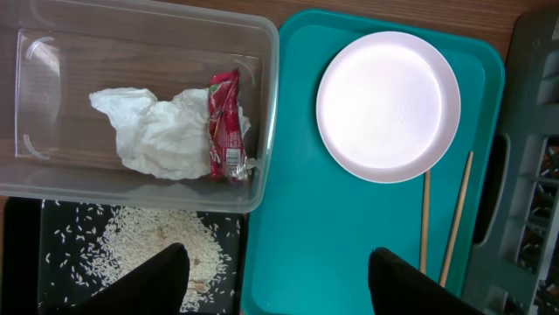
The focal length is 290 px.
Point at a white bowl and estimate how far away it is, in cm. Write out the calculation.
Position in the image: (389, 97)
Edges: (388, 31), (388, 182)
Size in the image = 182 - 31 = 151 px
Actual size ≈ 18.7 cm
Distance from the camera = focal length · actual size / size in the image = 290 · 18.7 / 151 = 35.9 cm
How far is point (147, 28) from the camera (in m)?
0.306
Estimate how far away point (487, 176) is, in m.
0.384
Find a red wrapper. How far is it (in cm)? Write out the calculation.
Position in the image: (228, 153)
Edges: (223, 73), (229, 179)
Size in the image = √((229 - 223)² + (179 - 73)²) = 106 px
Actual size ≈ 12.7 cm
Distance from the camera = focal length · actual size / size in the image = 290 · 12.7 / 106 = 34.7 cm
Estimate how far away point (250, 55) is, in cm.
34.8
